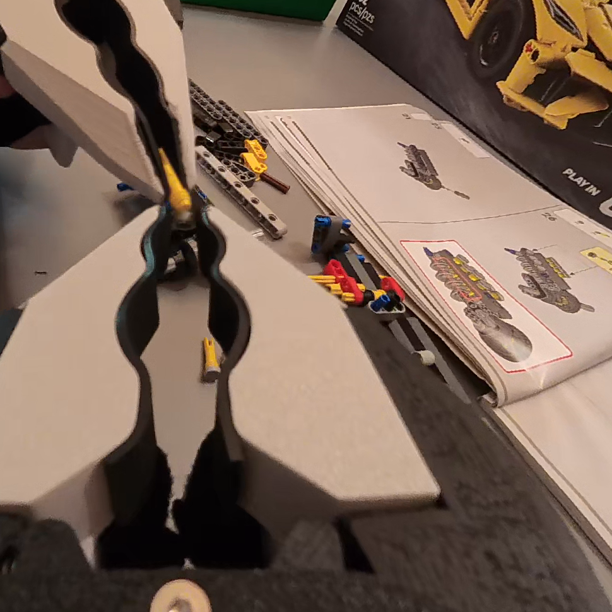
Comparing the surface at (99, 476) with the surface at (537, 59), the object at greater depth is the surface at (537, 59).
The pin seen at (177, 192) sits 14.2 centimeters from the camera.
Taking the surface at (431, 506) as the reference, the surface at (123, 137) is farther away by 6.3 centimeters.
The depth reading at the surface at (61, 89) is 12.9 centimeters.
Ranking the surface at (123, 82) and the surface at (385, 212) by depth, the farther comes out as the surface at (385, 212).
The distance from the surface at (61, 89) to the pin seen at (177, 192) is 4.5 centimeters.
